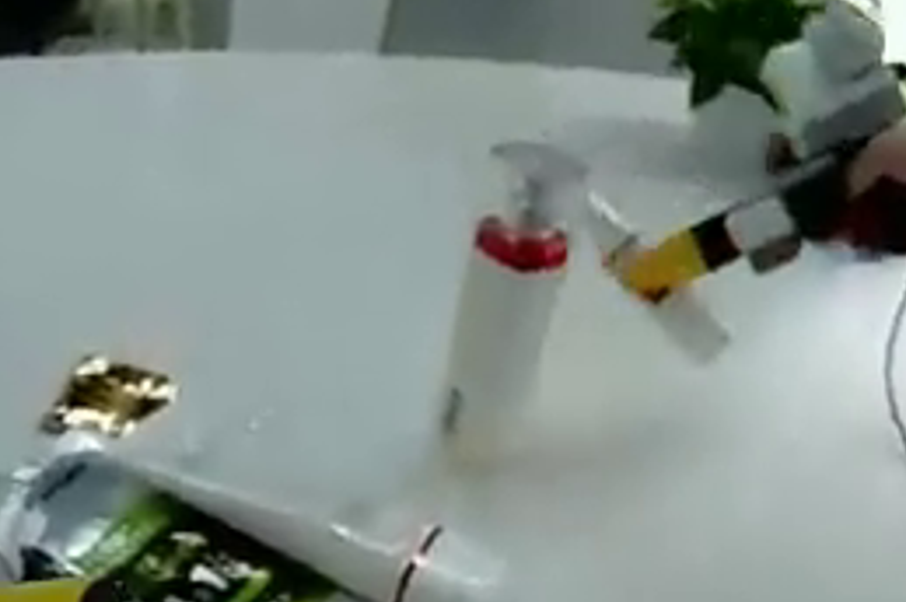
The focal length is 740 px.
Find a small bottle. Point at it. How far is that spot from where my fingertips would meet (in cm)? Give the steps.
Where the fingertips would meet: pixel (490, 552), depth: about 12.4 cm
Small bottle: pixel (515, 271), depth: about 33.3 cm
Forward = object depth - fingertip depth = 33.3 - 12.4 = 20.9 cm
Right of the fingertips: about 0.8 cm
Down from the fingertips: about -4.8 cm
Straight-line distance = sqrt(forward^2 + right^2 + down^2) = sqrt(20.9^2 + 0.8^2 + (-4.8)^2) = 21.5 cm
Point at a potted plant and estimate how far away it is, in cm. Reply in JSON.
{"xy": [725, 19], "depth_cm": 101.9}
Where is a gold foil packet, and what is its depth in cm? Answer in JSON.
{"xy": [110, 393], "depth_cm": 35.6}
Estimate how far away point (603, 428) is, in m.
0.44
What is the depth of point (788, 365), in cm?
56.0
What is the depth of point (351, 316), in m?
0.49
